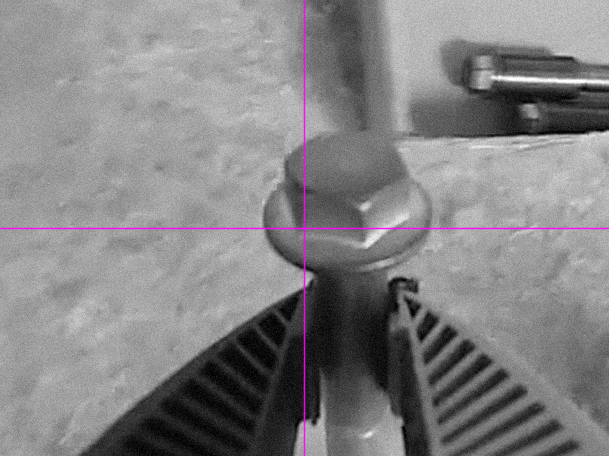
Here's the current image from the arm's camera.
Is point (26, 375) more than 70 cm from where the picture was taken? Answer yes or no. no
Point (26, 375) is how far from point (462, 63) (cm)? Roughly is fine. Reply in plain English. Best guess: 20 cm.
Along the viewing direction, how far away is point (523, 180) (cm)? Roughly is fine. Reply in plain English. That's 33 cm.
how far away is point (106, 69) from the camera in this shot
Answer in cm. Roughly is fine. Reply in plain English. I'd estimate 32 cm.
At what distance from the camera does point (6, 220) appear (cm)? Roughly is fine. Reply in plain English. The depth is 32 cm.
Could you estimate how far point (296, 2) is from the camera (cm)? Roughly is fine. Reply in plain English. About 33 cm.
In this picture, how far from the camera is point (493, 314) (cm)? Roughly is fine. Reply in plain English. The depth is 33 cm.
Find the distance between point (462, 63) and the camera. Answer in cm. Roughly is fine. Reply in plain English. Depth: 34 cm.
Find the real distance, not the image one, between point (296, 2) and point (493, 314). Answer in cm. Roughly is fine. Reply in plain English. About 15 cm.
